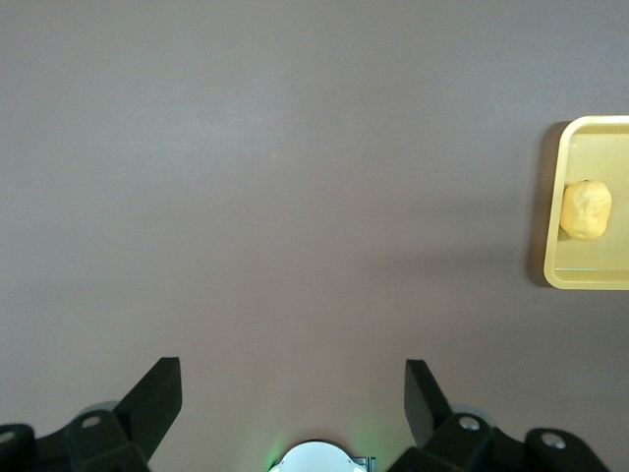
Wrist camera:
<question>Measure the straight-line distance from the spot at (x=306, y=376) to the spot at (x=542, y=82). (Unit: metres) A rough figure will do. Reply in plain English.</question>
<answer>The 3D distance between the spot at (x=306, y=376) and the spot at (x=542, y=82) comes to 0.61 metres.</answer>
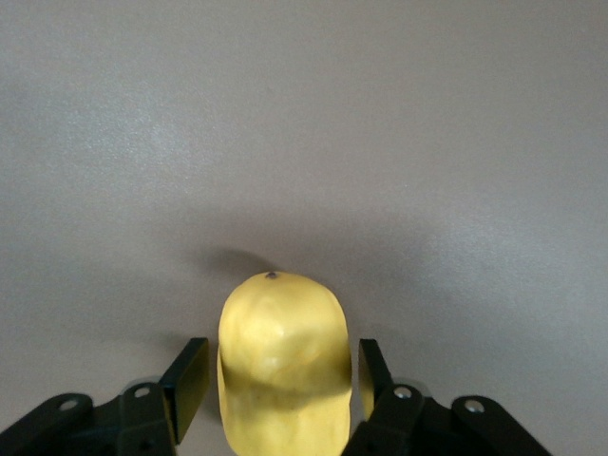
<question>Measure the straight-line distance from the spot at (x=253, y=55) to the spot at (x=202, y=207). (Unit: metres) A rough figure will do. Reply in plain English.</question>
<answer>The 3D distance between the spot at (x=253, y=55) and the spot at (x=202, y=207) comes to 0.07 metres.</answer>
